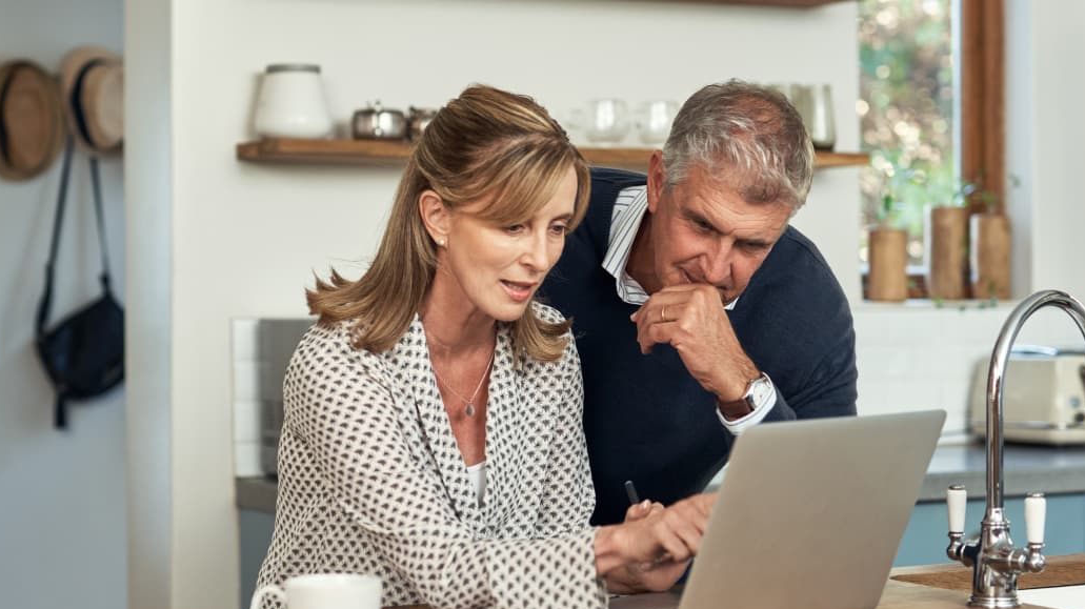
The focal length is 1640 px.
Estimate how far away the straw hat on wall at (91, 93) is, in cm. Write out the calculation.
Opposite edges: (94, 47), (94, 151)
Physical size: about 29.6 cm
Size in pixels = 151 - 47 = 104 px
Depth = focal length * physical size / size in pixels = 1640 * 29.6 / 104 = 466.8 cm
